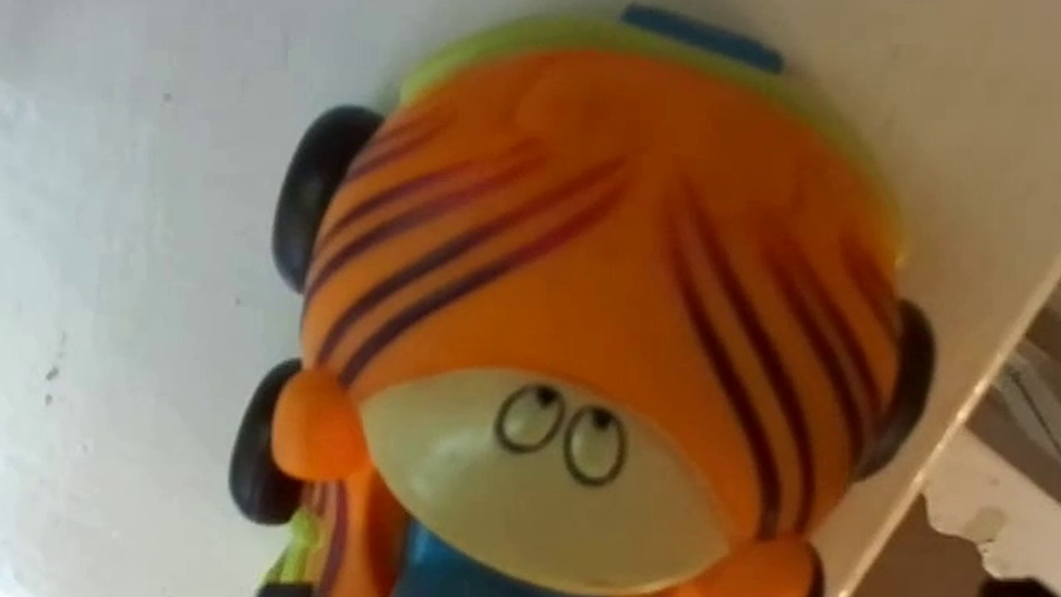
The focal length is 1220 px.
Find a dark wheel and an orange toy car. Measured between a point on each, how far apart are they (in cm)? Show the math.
Dark wheel: pixel (298, 200), depth ≈ 17.5 cm
Orange toy car: pixel (608, 376), depth ≈ 14.5 cm
Difference in the image plane ≈ 4.8 cm
Depth difference = 17.5 - 14.5 = 3.0 cm
Distance = √(difference in the image plane² + depth difference²) = √(4.8² + 3.0²) = 5.7 cm
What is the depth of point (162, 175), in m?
0.208
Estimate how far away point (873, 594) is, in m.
1.390
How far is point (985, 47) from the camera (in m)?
0.174
